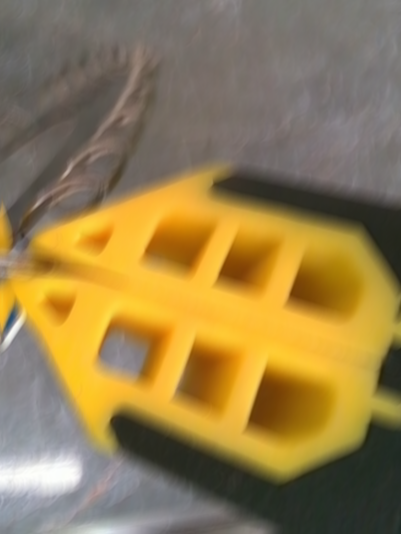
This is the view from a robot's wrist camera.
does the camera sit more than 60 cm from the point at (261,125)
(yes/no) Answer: No.
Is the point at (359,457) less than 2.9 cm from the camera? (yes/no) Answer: No.
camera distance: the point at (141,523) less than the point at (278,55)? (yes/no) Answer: Yes.
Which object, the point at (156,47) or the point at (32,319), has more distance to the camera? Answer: The point at (156,47).
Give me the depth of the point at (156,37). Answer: Approximately 29.5 cm.
